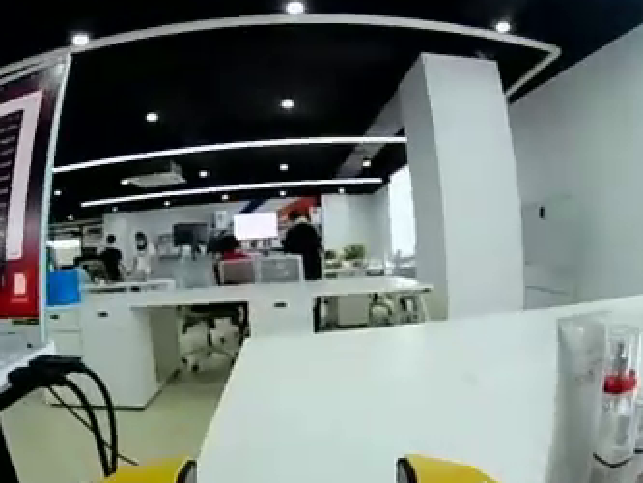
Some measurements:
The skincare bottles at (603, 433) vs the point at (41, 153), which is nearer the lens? skincare bottles at (603, 433)
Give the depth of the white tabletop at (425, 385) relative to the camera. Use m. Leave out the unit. 0.68
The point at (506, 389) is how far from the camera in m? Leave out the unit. 0.60
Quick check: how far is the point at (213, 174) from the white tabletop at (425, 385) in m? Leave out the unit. 5.02
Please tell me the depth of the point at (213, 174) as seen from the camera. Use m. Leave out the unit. 5.29
